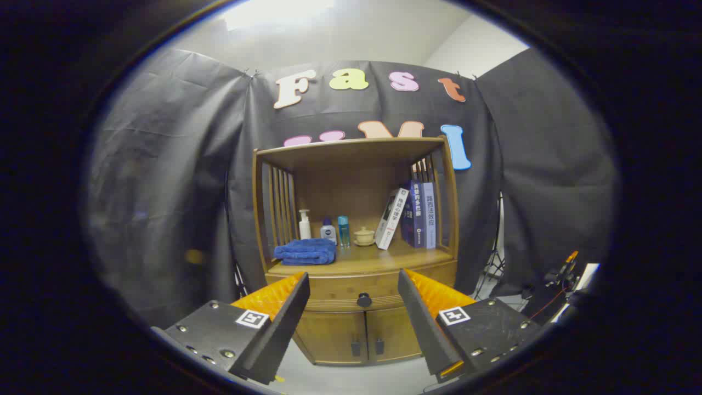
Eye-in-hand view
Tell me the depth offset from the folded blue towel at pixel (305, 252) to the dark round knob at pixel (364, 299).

Approximately -9.2 cm.

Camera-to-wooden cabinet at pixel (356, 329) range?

That's 42.1 cm.

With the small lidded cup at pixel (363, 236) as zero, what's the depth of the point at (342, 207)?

Roughly 11.1 cm.

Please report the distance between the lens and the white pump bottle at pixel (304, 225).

Roughly 70.4 cm from the viewpoint.

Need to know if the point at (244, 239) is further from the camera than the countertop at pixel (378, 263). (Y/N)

Y

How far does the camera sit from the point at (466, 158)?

Close to 86.2 cm.

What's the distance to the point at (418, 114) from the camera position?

I'd say 84.5 cm.

